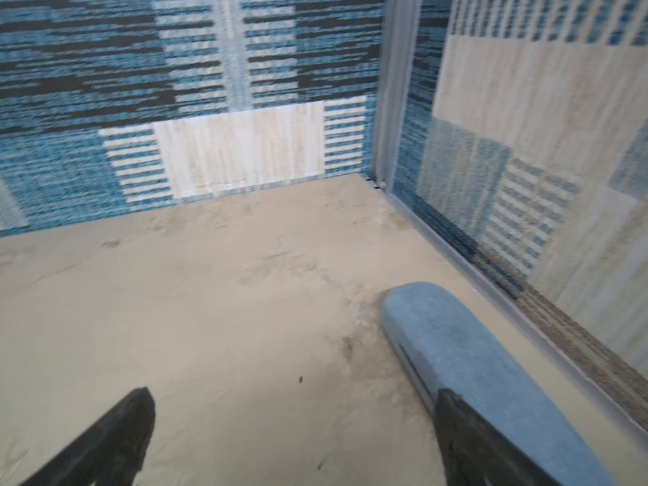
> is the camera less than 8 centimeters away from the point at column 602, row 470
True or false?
False
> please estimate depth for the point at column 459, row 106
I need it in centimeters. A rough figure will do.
Roughly 36 centimeters.
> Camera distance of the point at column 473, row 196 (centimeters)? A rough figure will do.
The point at column 473, row 196 sits about 36 centimeters away.
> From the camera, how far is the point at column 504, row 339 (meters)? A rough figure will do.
0.25 meters from the camera.
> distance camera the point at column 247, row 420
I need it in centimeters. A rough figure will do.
The depth is 19 centimeters.
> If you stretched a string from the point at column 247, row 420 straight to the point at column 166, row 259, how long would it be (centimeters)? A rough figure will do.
Around 21 centimeters, point to point.
